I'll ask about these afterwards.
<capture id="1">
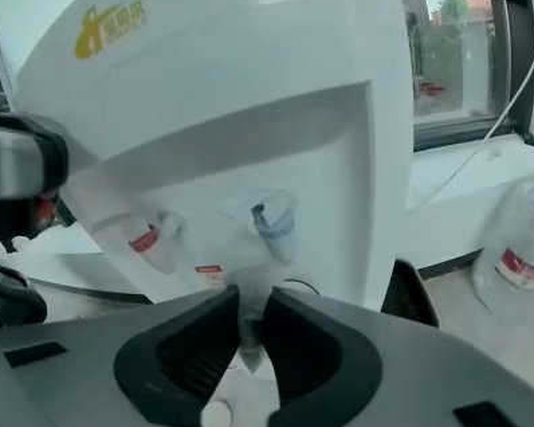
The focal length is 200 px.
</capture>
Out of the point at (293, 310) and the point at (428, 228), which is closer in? the point at (293, 310)
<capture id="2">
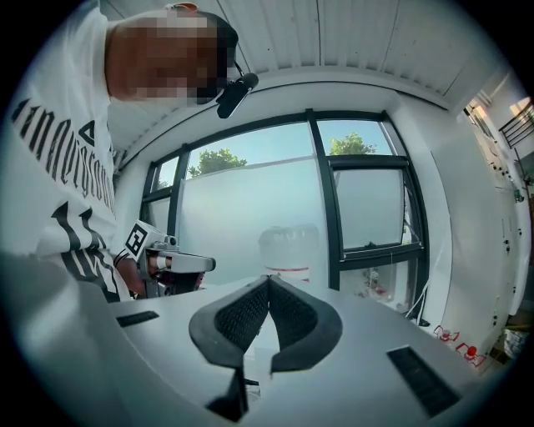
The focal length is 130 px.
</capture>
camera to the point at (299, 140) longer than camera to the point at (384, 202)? yes
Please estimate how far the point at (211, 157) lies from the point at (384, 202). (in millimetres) 1956 mm
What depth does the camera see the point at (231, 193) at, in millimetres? 1241 mm
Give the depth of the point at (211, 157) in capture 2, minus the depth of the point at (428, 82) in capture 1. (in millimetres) 556 mm
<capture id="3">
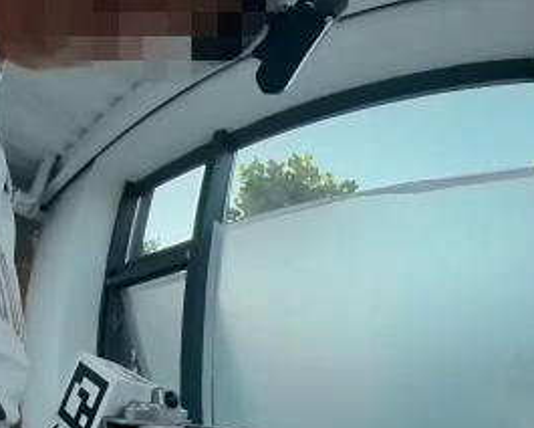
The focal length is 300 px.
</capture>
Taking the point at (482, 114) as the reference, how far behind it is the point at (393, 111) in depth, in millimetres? 263 mm
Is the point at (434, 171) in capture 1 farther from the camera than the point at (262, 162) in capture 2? no
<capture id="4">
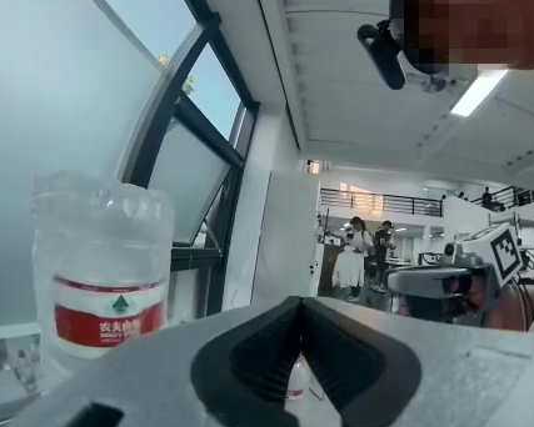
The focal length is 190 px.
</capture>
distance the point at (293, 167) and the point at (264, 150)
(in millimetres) 990 mm
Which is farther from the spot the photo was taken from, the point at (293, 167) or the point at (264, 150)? the point at (293, 167)
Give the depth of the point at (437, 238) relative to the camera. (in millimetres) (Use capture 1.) 595 mm
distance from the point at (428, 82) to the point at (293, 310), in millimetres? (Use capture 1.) 1449 mm
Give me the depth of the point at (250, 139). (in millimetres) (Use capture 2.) 1322 mm
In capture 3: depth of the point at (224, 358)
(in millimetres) 1335 mm
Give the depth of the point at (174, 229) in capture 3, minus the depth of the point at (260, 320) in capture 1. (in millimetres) 1878 mm
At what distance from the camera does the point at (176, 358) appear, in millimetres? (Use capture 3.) 1559 mm
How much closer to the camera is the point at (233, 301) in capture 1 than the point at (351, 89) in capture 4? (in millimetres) 1534 mm
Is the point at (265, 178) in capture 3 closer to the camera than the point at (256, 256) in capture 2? no
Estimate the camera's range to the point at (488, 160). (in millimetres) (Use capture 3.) 997 mm
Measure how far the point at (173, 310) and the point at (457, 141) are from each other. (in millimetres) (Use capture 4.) 4039 mm
